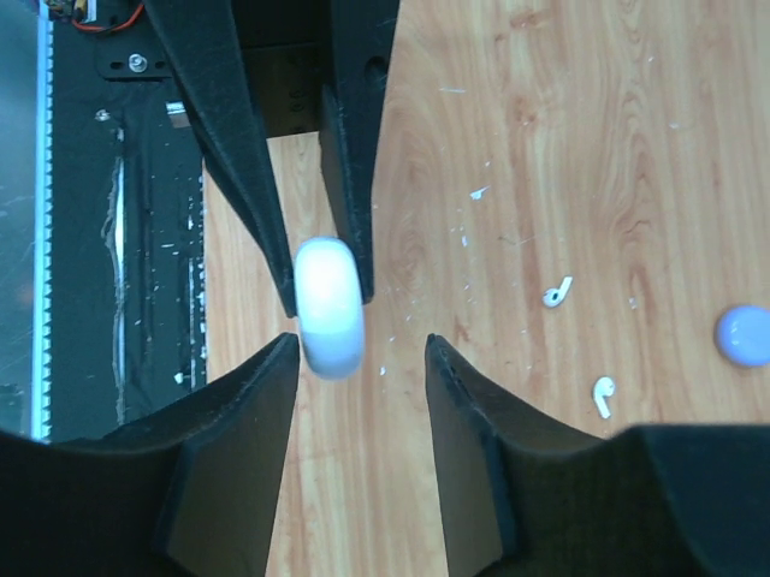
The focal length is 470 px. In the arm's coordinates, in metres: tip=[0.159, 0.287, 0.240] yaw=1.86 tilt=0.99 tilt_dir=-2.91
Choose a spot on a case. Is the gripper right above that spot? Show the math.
Case: at (330, 307)
Where the gripper would land: (360, 346)
Offset right in the picture: about -0.010 m
Offset up in the picture: about 0.012 m
Picture right, in the arm's axes = (cos(yaw), sin(yaw)) = (cos(1.86), sin(1.86)) = (-0.285, 0.958)
Picture up, in the arm's axes = (-sin(yaw), cos(yaw)) = (-0.958, -0.285)
Move = offset right * picture right + offset up * picture up = -0.010 * (-0.285, 0.958) + 0.012 * (-0.958, -0.285) = (-0.009, -0.013) m
Target = tip + move = (0.159, 0.287) + (-0.009, -0.013) = (0.150, 0.274) m
Length of the move = sqrt((-0.009)^2 + (-0.013)^2) = 0.016 m
Lined up (within 0.02 m)? 0.016 < 0.02, so yes
